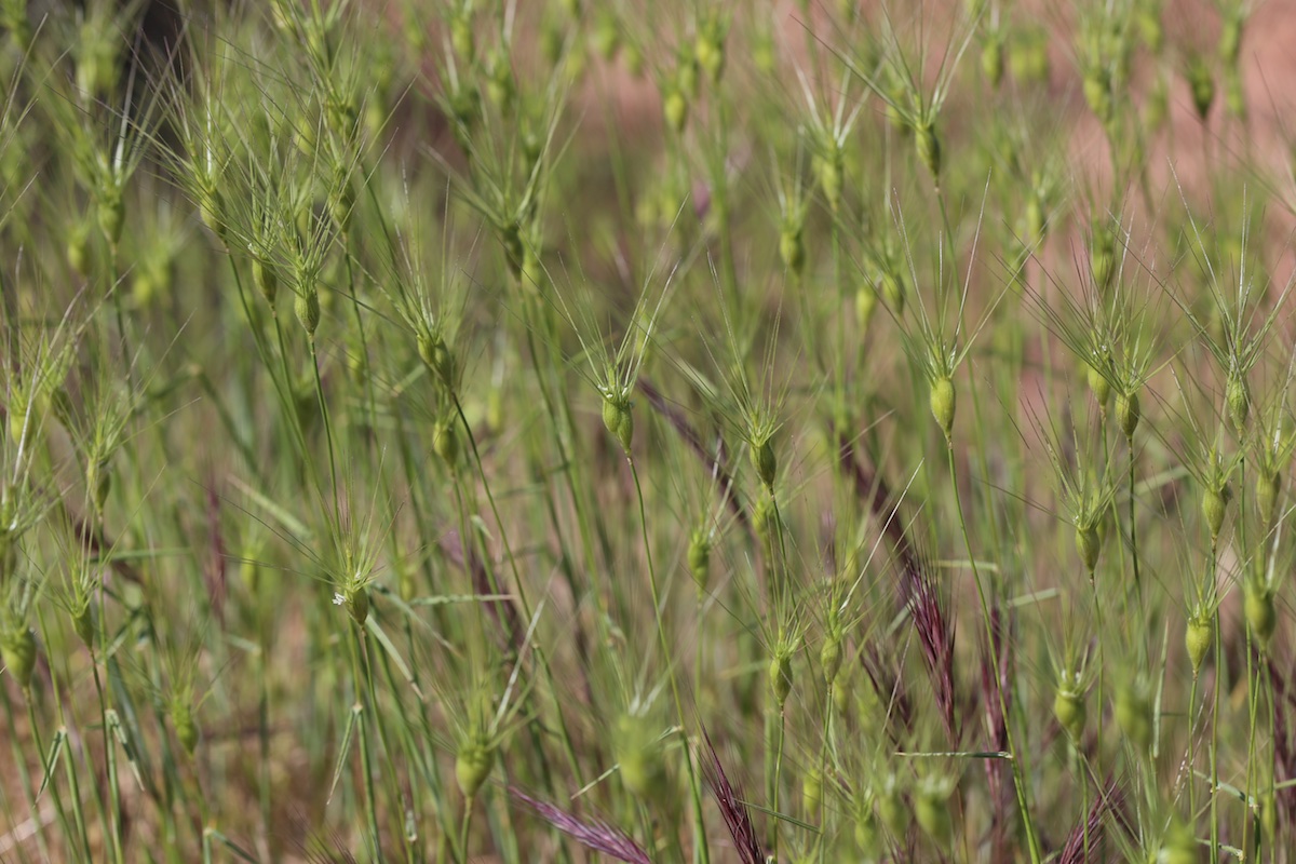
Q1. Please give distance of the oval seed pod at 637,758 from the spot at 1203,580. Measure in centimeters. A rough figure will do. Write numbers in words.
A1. eleven centimetres

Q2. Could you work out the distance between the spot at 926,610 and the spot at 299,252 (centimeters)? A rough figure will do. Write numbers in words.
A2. fourteen centimetres

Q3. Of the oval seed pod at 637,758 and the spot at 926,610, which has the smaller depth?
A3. the oval seed pod at 637,758

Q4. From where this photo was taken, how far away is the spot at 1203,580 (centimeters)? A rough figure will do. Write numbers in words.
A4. thirty-nine centimetres

